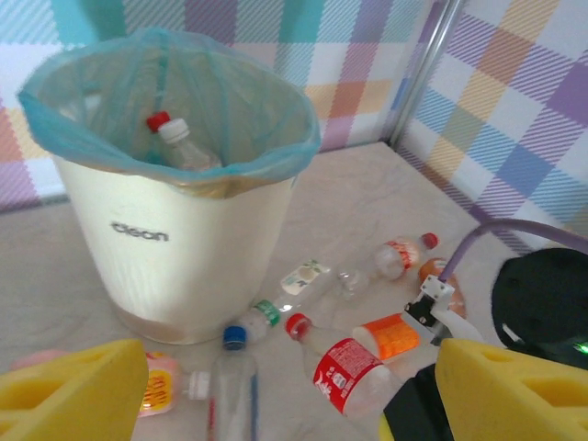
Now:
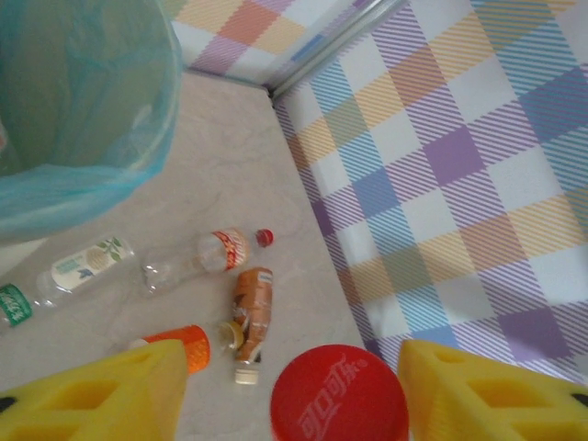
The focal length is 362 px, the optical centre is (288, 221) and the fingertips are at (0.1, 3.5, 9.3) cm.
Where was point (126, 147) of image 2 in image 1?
[300, 138]
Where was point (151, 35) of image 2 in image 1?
[290, 98]
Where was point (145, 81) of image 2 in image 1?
[296, 120]
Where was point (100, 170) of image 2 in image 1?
[293, 144]
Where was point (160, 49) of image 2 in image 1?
[297, 101]
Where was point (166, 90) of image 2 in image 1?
[309, 117]
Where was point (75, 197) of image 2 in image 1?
[287, 156]
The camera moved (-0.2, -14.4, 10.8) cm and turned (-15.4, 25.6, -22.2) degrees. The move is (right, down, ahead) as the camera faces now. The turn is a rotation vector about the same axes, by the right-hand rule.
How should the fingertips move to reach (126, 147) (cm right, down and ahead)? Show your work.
Same point in image 1: (300, 138)
Lens distortion: small
Without the rotation = (300, 138) rotated by (15.4, -25.6, 22.2) degrees = (184, -5)
Shift in y = -5 - 147 = -152 px
Pixels from centre = -5 - 221 = -226 px
Depth = (focal length * move down - pixels from centre * move ahead) / shift = (362 * (-14.4) - (-226) * 10.8) / (-152) = (-5212.8 - (-2440.8)) / (-152) = -2772 / (-152) = 18.2 cm
Right of the camera = (x - centre x) * depth / focal length = (126 - 288) * 18.2 / 362 = -8.1 cm
Down from the camera = (y - centre y) * depth / focal length = (147 - 221) * 18.2 / 362 = -3.7 cm
From the fingertips = (right, down, depth) - fingertips = (-8.1, -3.7, 18.2) - (0.1, 3.5, 9.3) = (-8.2, -7.2, 8.9) cm
Between the fingers? no
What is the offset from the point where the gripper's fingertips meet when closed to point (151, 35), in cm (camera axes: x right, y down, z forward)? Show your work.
Same point in image 1: (290, 98)
Lens distortion: small
Without the rotation = (290, 98) rotated by (15.4, -25.6, 22.2) degrees = (191, -61)
Shift in y = -61 - 35 = -96 px
Pixels from centre = -61 - 221 = -282 px
Depth = (focal length * move down - pixels from centre * move ahead) / shift = (362 * (-14.4) - (-282) * 10.8) / (-96) = (-5212.8 - (-3045.6)) / (-96) = -2167.2 / (-96) = 22.6 cm
Right of the camera ~ -8.7 cm
Down from the camera ~ -11.8 cm
From the fingertips = (right, down, depth) - fingertips = (-8.7, -11.8, 22.6) - (0.1, 3.5, 9.3) = (-8.8, -15.3, 13.3) cm
Between the fingers? no
